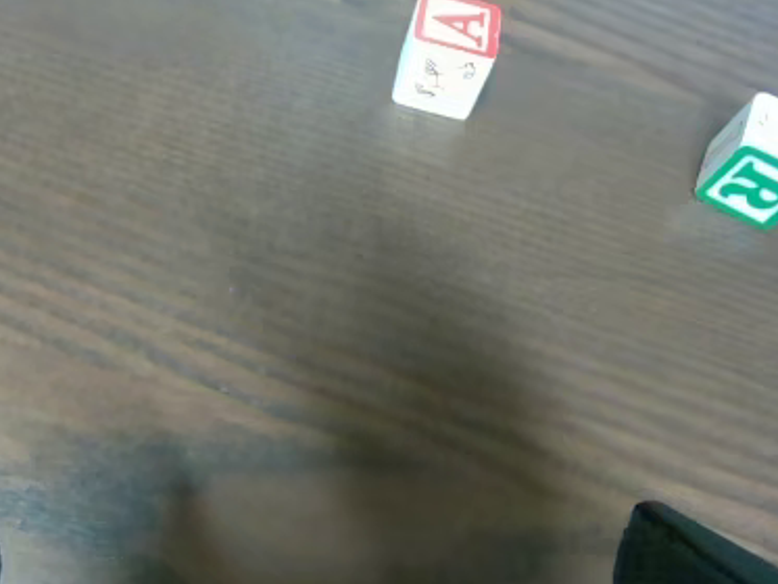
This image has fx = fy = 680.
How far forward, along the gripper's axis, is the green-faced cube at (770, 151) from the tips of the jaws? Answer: 15.5 cm in the pointing direction.
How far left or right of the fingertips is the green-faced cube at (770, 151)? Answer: That's 15.9 cm right.
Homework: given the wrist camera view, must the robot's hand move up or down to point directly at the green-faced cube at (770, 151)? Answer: Needs to go up.
